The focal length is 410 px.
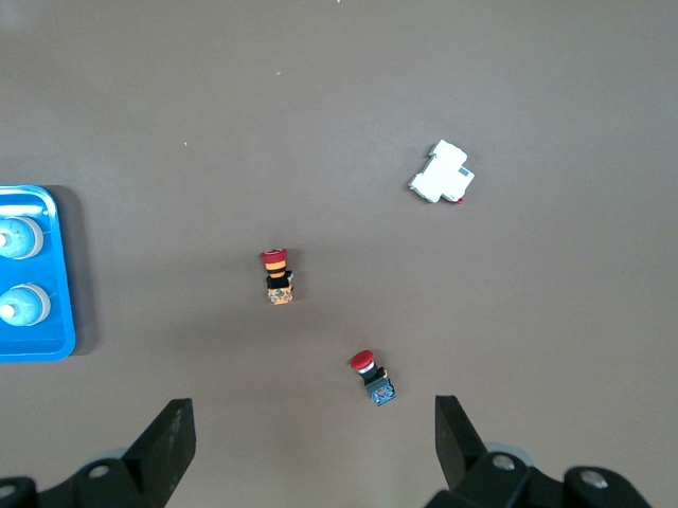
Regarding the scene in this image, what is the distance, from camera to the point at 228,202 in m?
0.60

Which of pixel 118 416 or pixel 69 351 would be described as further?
pixel 118 416

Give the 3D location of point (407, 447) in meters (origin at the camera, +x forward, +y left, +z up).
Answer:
(0.657, -0.106, -0.309)

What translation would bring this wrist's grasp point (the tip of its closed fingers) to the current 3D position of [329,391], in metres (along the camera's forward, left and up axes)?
(0.481, 0.007, -0.154)

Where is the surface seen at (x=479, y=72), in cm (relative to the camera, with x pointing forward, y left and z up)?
(56.8, -19.2, 25.6)

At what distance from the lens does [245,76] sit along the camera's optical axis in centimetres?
57.6

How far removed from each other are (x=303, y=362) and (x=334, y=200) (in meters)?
0.26

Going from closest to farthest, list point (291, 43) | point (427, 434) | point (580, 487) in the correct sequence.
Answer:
1. point (580, 487)
2. point (291, 43)
3. point (427, 434)

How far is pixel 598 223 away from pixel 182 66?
0.64m

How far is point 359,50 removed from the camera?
1.862 feet

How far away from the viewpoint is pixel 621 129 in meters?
0.57

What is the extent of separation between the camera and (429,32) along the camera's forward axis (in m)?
0.56

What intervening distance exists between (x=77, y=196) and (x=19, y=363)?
0.29 m

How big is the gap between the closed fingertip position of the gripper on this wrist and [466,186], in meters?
0.46

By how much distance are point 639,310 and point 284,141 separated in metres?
0.59

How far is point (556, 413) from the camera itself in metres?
0.64

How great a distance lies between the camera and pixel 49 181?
60.5cm

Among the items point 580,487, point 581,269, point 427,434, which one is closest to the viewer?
point 580,487

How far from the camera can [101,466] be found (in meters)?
0.10

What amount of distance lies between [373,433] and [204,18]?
0.67 meters

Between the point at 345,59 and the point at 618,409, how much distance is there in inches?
26.53

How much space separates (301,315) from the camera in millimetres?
627

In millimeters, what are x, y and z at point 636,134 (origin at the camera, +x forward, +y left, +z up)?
(575, -417, 171)

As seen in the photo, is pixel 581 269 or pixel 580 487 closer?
pixel 580 487

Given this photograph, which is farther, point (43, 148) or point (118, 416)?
point (118, 416)

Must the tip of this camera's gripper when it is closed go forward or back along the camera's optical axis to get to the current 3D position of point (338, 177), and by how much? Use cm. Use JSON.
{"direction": "forward", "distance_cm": 43.1}

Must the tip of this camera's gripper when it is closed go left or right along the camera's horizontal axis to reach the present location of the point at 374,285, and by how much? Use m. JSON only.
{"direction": "right", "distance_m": 0.060}
